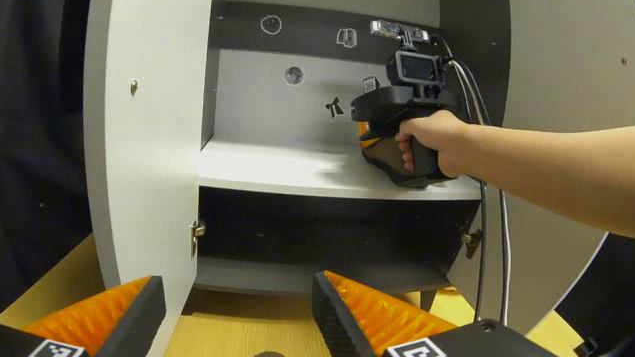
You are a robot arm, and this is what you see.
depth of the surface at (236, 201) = 70 cm
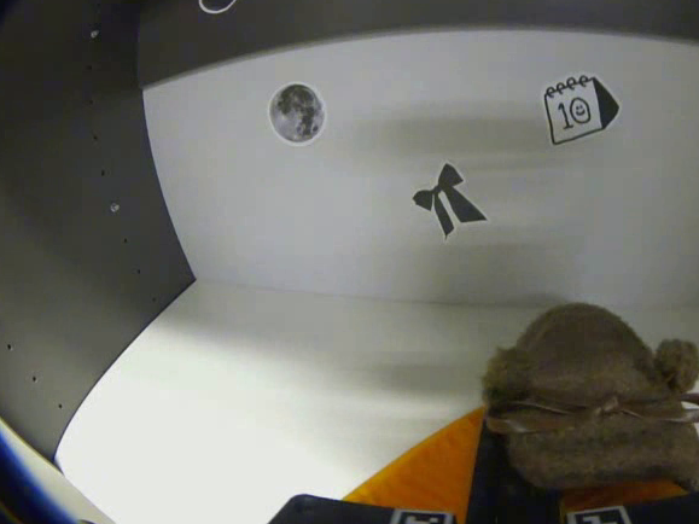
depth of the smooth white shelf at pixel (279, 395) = 23 cm
